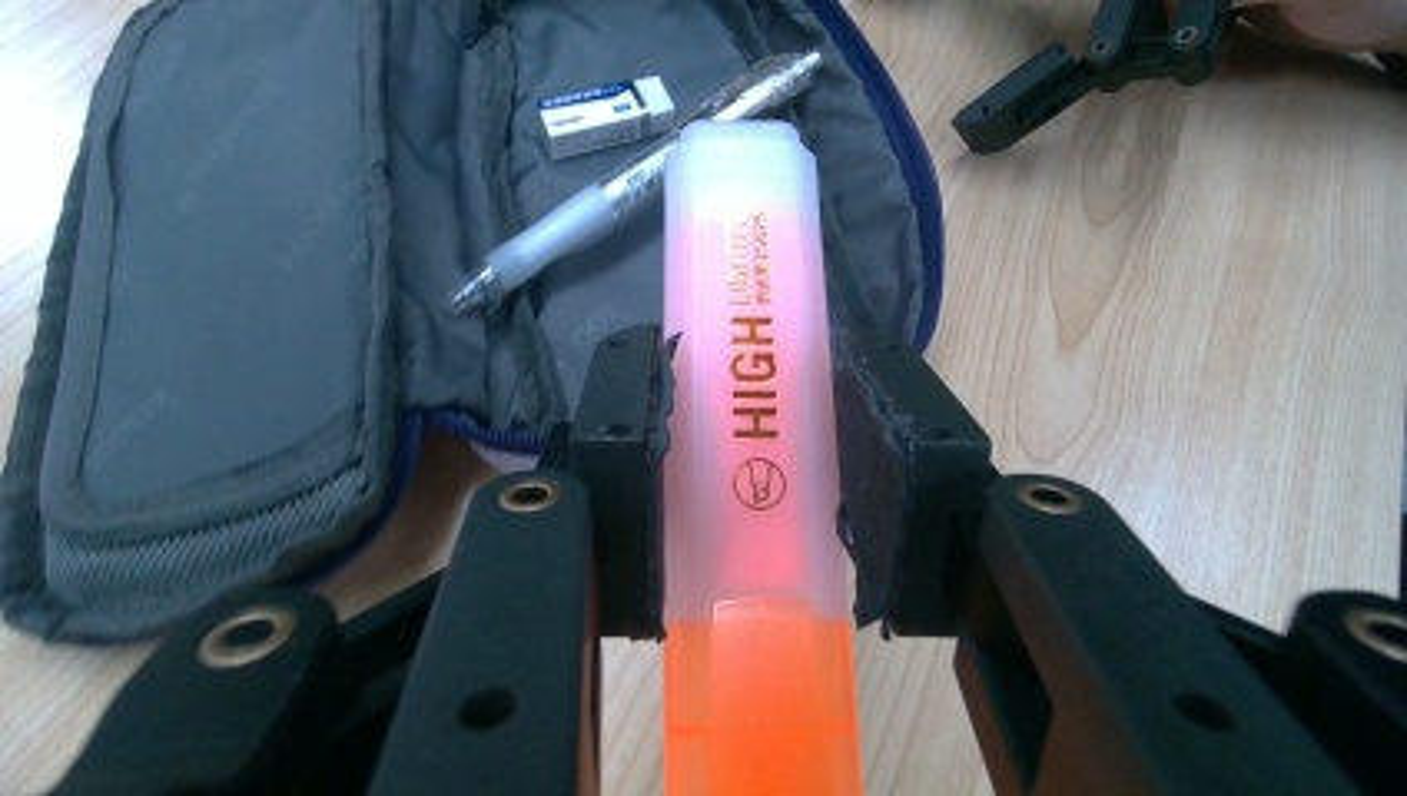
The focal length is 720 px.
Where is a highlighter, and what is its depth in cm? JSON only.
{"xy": [758, 641], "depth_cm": 8.0}
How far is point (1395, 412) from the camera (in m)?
0.221
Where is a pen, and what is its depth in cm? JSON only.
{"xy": [774, 81], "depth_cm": 23.4}
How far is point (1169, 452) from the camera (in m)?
0.209
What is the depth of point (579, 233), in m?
0.205
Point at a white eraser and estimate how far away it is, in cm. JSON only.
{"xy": [598, 117], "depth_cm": 23.1}
